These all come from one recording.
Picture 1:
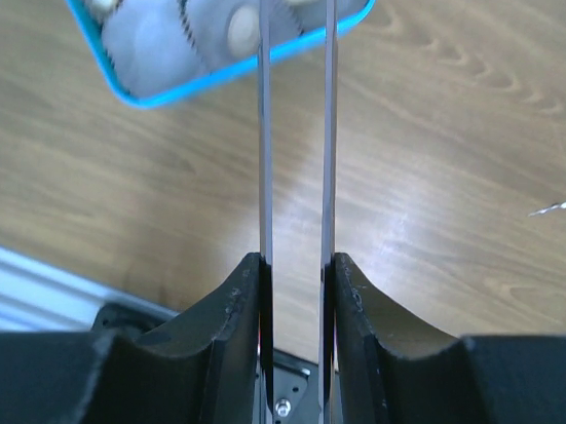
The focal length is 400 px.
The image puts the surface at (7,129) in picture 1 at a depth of 32.2 cm.
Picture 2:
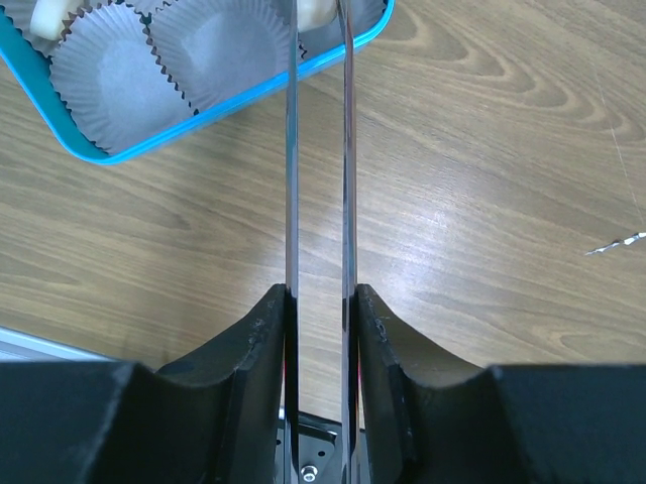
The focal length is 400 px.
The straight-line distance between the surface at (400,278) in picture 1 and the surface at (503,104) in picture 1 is 17.5 cm.
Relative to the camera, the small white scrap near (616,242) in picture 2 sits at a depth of 30.1 cm.
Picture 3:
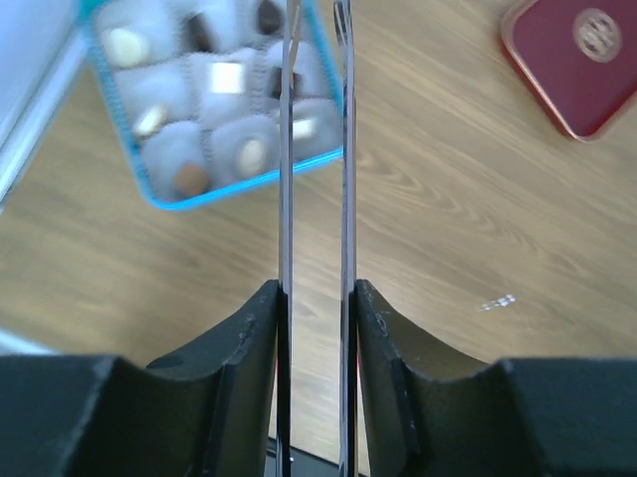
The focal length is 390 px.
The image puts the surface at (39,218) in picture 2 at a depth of 26.7 cm.
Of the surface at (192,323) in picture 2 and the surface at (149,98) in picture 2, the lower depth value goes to the surface at (149,98) in picture 2.
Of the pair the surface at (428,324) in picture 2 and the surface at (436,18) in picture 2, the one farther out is the surface at (428,324) in picture 2.
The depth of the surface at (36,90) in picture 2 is 19.6 cm.
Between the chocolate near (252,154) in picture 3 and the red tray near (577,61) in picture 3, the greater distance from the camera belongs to the red tray.
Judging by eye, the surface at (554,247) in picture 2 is 30.0 cm from the camera.
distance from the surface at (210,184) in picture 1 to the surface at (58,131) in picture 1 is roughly 12.5 cm
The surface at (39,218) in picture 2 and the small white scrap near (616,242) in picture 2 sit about 42.2 cm from each other.
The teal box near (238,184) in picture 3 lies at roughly 32.3 cm from the camera.
